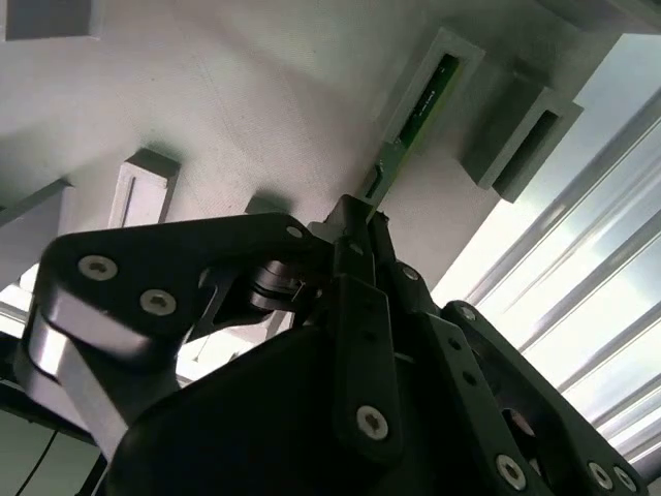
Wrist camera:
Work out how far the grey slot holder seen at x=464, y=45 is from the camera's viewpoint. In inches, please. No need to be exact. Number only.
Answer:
5
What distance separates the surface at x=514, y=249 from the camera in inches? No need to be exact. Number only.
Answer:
7
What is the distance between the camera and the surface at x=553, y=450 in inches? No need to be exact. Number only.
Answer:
3
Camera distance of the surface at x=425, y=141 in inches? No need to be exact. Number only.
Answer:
6
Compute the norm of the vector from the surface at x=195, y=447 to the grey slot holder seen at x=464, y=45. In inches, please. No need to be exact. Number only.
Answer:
5
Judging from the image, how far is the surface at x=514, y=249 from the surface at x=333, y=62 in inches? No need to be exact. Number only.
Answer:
4
